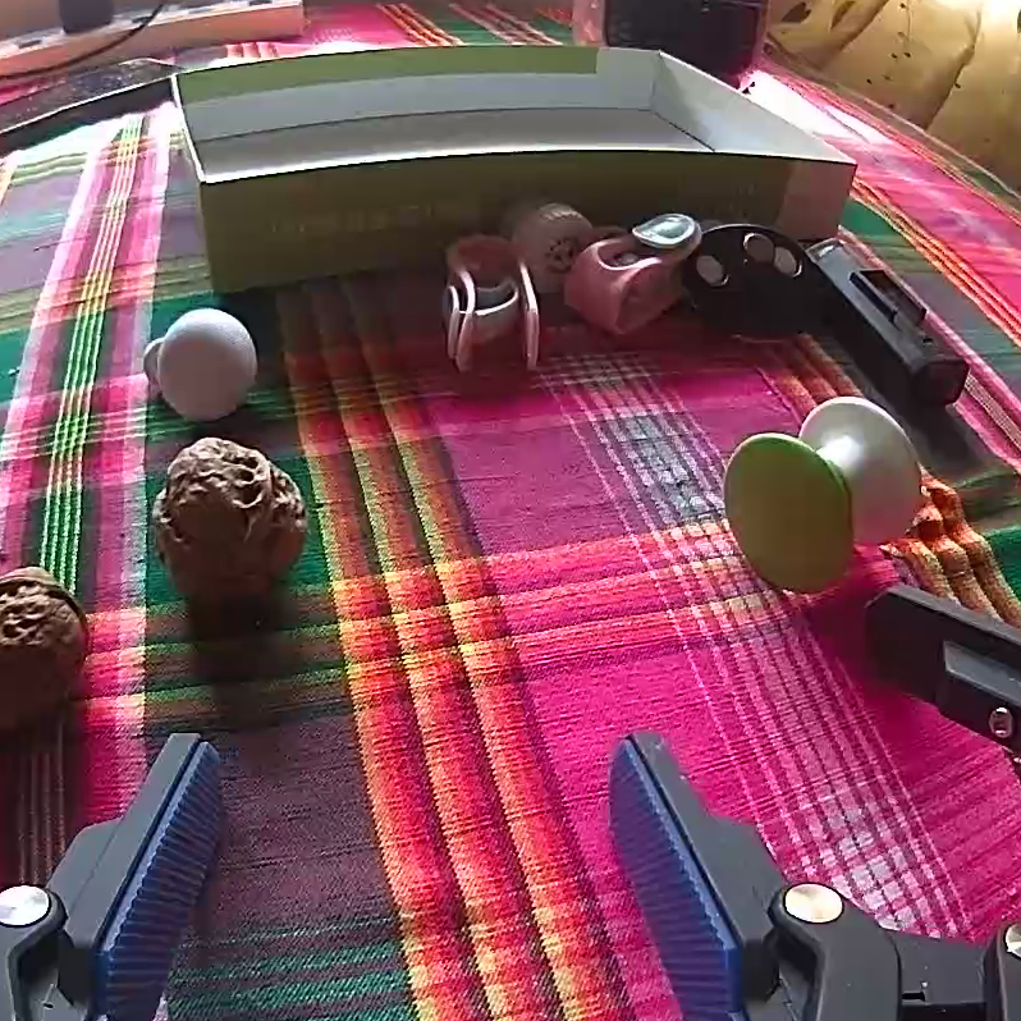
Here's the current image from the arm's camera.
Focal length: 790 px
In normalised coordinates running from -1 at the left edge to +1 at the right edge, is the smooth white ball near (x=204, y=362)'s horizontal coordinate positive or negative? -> Negative.
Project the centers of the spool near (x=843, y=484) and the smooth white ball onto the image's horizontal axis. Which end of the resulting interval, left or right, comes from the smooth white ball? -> Left.
